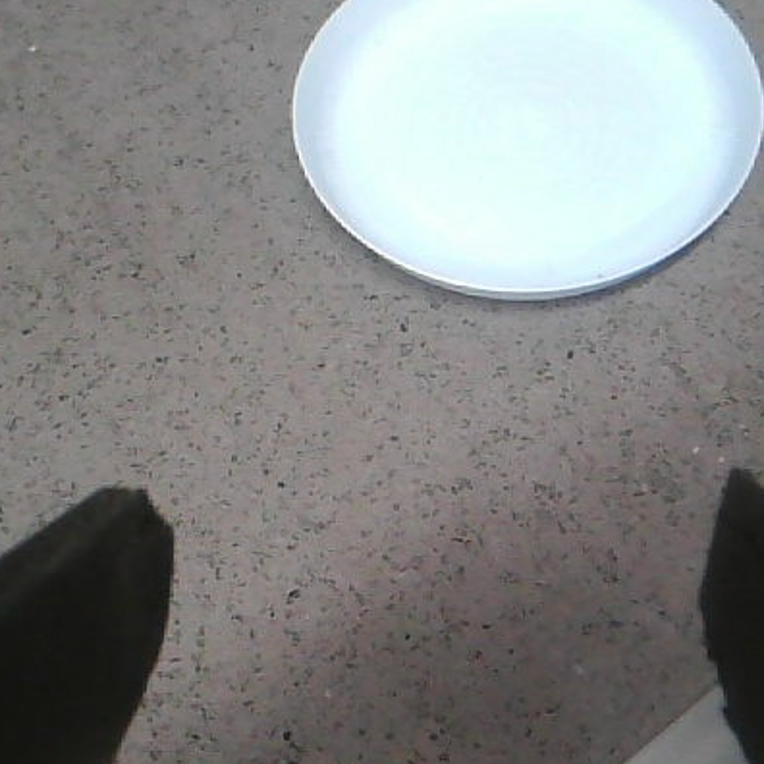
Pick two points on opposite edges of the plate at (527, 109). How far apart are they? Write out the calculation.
Actual size ≈ 18.1 cm
Edge pixels: (294, 116), (763, 116)
Size in the image = 763 - 294 = 469 px
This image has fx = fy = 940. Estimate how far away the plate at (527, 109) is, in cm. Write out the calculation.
Distance = focal length * actual size / size in the image = 940 * 18.1 / 469 = 36.3 cm
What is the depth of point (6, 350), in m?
0.352
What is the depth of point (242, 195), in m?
0.381
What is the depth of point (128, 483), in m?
0.323
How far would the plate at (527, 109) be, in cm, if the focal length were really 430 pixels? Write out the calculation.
Distance = focal length * actual size / size in the image = 430 * 18.1 / 469 = 16.6 cm
